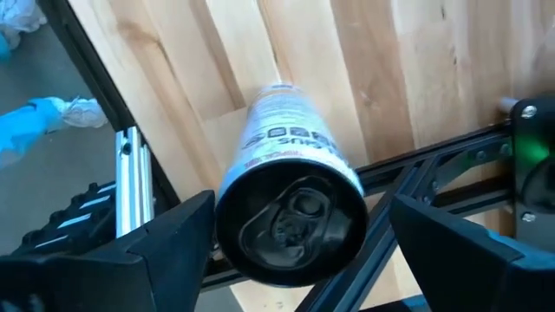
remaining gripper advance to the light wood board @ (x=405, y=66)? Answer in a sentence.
Moving straight along its axis, the tool tip reaches the level of the light wood board @ (x=405, y=66) after 14.4 centimeters.
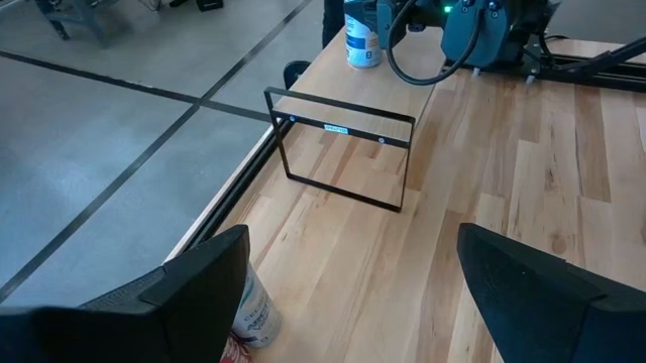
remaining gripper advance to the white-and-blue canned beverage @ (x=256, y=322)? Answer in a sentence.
Moving straight along its axis, the tool tip reaches the level of the white-and-blue canned beverage @ (x=256, y=322) after 18.0 centimeters.
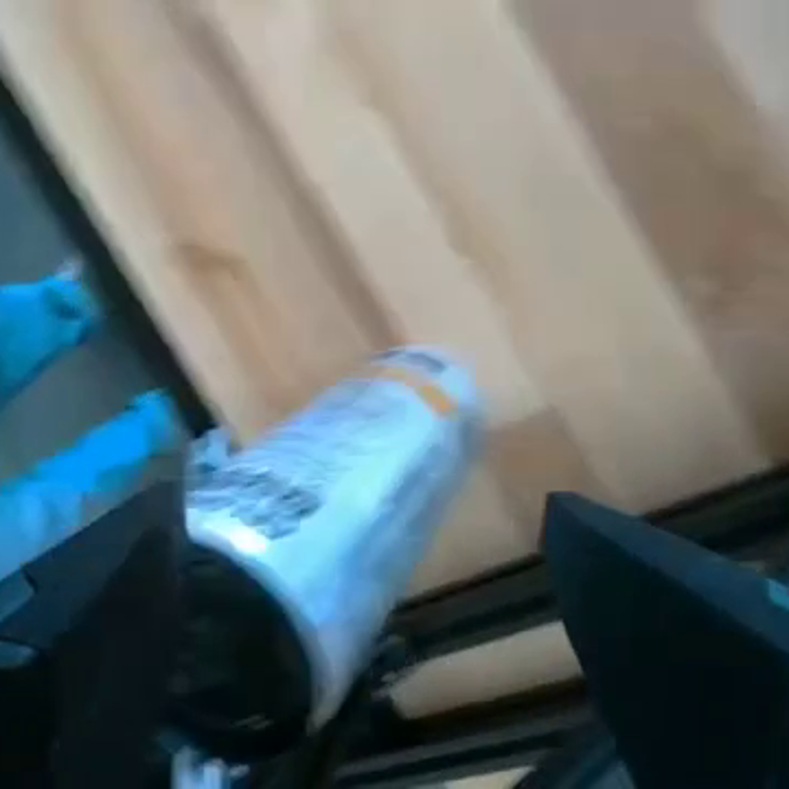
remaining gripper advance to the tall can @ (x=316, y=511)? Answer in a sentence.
Moving straight along its axis, the tool tip reaches the level of the tall can @ (x=316, y=511) after 3.8 centimeters.
